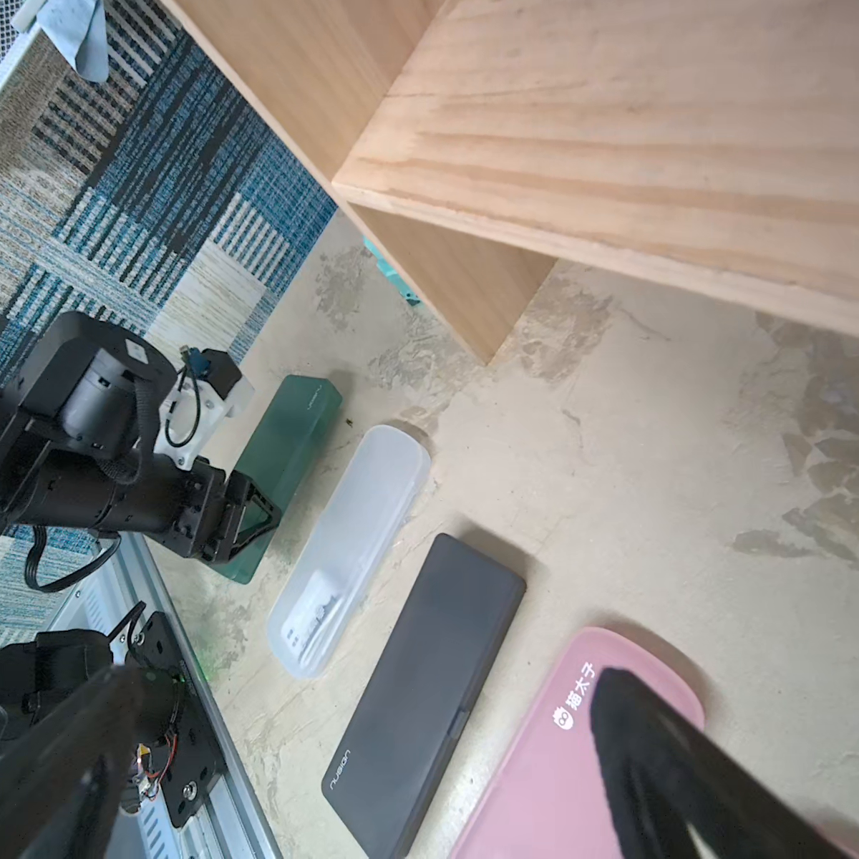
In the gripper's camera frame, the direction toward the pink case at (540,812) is down.
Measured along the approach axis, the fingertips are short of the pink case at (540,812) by 0.092 meters.
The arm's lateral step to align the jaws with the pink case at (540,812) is 0.100 meters right.
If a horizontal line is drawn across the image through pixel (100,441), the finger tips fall below it.
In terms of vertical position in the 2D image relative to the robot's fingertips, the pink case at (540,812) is further down.
